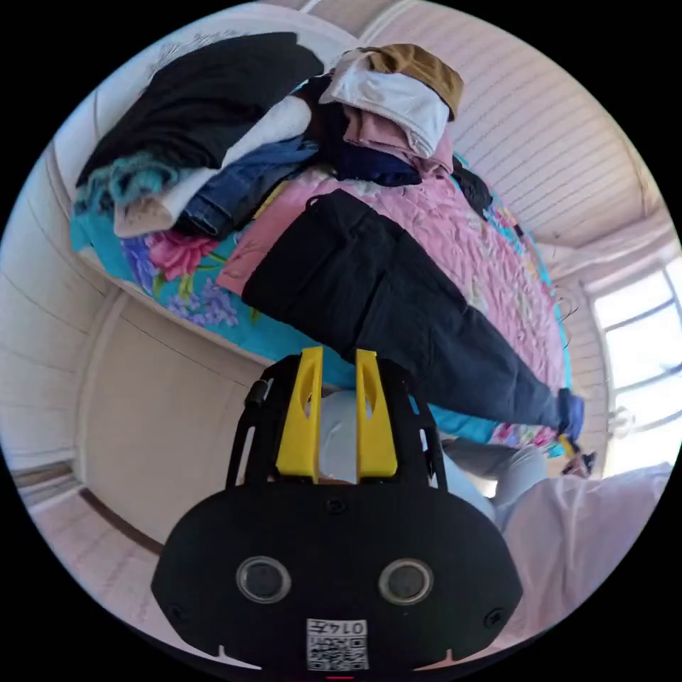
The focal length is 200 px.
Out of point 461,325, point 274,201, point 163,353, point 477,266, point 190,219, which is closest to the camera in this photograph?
point 190,219

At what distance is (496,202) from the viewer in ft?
3.410

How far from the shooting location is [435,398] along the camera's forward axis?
0.349 metres

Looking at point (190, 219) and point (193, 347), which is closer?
point (190, 219)

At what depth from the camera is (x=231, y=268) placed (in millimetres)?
243

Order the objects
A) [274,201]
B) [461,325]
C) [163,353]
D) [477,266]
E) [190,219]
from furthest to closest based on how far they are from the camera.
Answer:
[163,353] > [477,266] > [461,325] > [274,201] > [190,219]

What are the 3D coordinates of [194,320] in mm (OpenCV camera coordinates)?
(-251, -46, 283)

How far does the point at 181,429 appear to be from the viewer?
0.655 metres

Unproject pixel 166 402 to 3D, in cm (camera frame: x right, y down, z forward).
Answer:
(-76.8, 23.9, 65.0)

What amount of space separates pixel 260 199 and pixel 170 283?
0.681 ft

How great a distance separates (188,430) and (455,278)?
1.090 m

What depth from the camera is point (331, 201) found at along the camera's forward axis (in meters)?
0.238

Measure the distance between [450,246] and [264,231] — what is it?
1.429 feet

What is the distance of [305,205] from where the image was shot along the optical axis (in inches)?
11.45

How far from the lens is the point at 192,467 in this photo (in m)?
0.637

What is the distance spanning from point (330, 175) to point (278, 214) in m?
0.189

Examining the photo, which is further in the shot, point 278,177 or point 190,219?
point 278,177

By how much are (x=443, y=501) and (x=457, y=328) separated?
0.359 metres

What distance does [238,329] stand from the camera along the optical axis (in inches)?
11.45

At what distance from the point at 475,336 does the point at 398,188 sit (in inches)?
17.44

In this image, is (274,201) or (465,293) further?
(465,293)

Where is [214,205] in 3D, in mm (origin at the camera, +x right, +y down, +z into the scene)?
(-176, -194, 199)

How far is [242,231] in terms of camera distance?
0.841 ft
